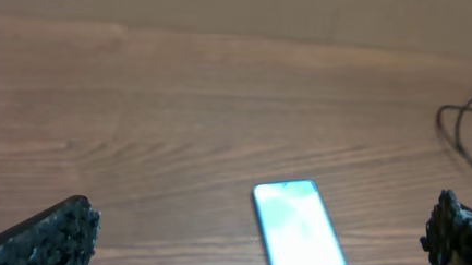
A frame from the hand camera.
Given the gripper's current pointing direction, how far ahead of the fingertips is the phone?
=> Around 0.174 m.
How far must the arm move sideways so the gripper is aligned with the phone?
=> Right by 0.037 m.
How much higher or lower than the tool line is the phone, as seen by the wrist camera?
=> Down by 0.226 m.
